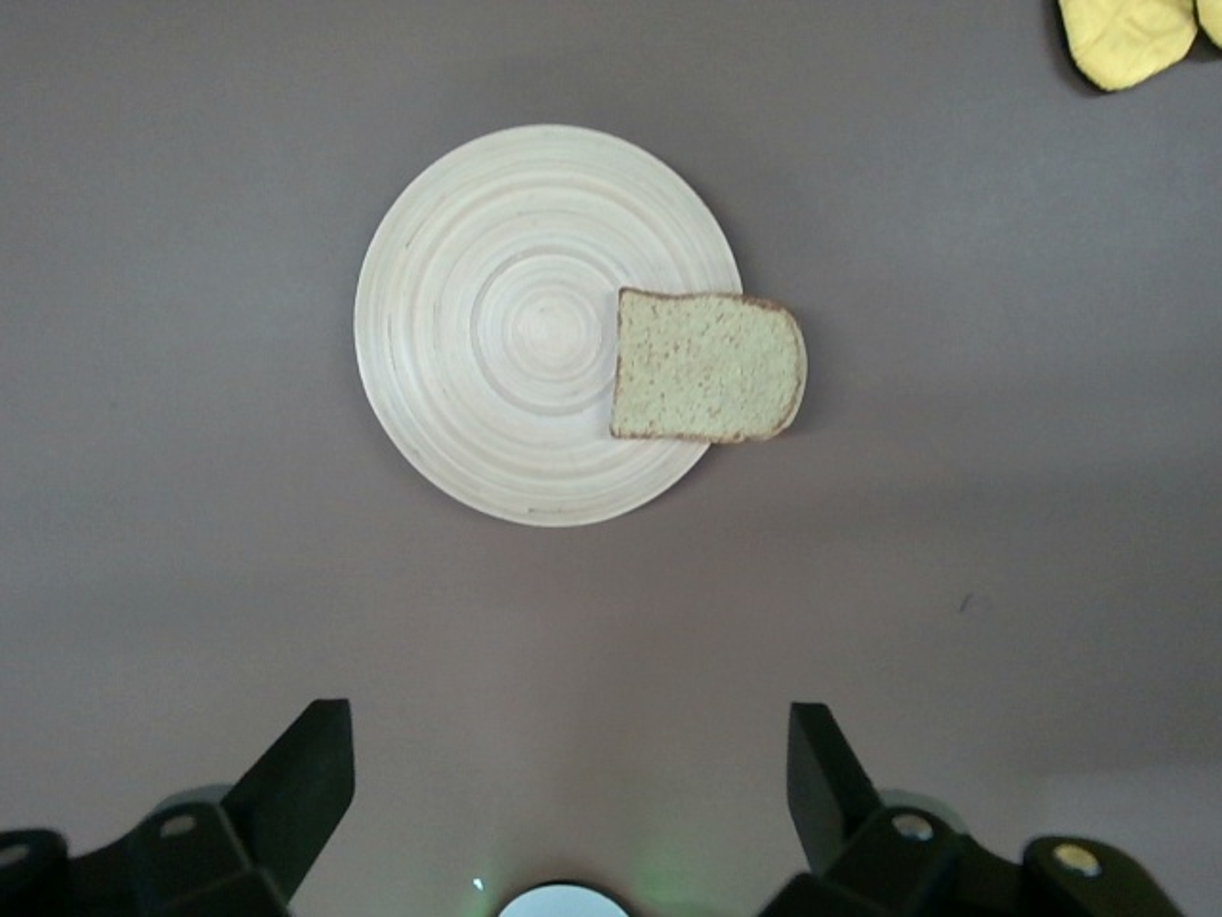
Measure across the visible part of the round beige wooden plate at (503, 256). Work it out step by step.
Physical span ≈ 30.8 cm
Opposite edges: (499, 516), (584, 128)
Span in pixels = √((584 − 499)² + (516 − 128)²) = 397 px
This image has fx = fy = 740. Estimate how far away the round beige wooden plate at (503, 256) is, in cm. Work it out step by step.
Depth = focal length × physical span / span in pixels = 740 × 30.8 / 397 = 57.4 cm
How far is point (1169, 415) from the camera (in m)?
0.599
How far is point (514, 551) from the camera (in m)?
0.645
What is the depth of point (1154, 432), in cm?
60.2
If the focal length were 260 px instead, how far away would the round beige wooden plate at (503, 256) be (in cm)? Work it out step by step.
Depth = focal length × physical span / span in pixels = 260 × 30.8 / 397 = 20.2 cm
